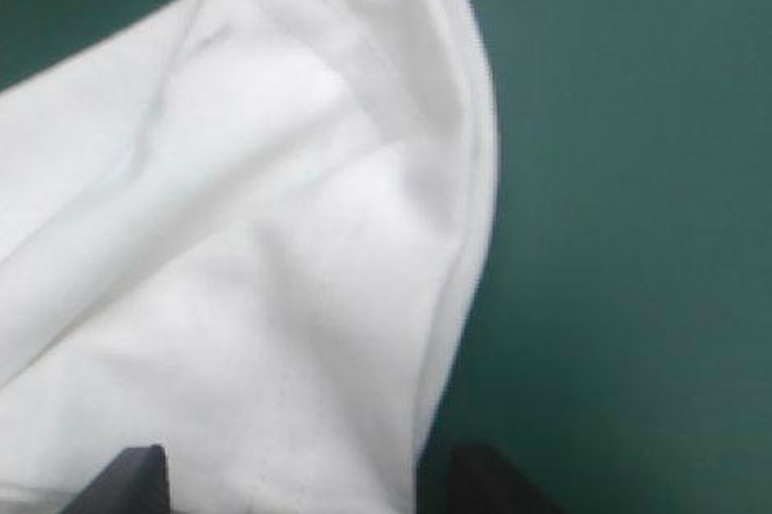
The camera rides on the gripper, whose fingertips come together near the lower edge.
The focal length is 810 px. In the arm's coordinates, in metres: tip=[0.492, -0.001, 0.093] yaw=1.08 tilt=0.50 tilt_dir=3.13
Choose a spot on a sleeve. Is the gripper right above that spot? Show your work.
Sleeve: at (313, 263)
Spot straight below the gripper: (306, 502)
Offset right in the picture: about 0.000 m
Offset up in the picture: about 0.036 m
Picture right, in the arm's axes = (cos(yaw), sin(yaw)) = (cos(1.08), sin(1.08)) = (0.471, 0.882)
Picture up, in the arm's axes = (-sin(yaw), cos(yaw)) = (-0.882, 0.471)
Move = offset right * picture right + offset up * picture up = 0.000 * (0.471, 0.882) + 0.036 * (-0.882, 0.471) = (-0.032, 0.017) m
Target = tip + move = (0.492, -0.001) + (-0.032, 0.017) = (0.460, 0.016) m
Distance to move = sqrt((-0.032)^2 + 0.017^2) = 0.036 m
Lined up (within 0.02 m)? 0.036 >= 0.02, so no
